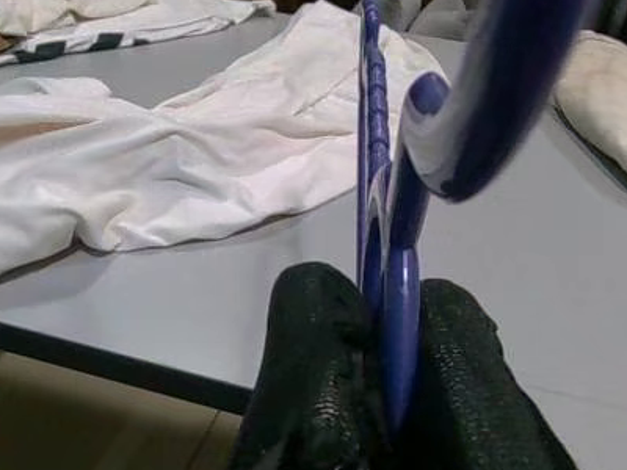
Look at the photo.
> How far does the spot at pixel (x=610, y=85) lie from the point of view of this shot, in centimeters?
55.2 cm
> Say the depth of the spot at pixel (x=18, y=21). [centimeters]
57.7 cm
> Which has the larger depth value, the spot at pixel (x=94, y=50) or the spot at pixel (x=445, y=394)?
the spot at pixel (x=94, y=50)
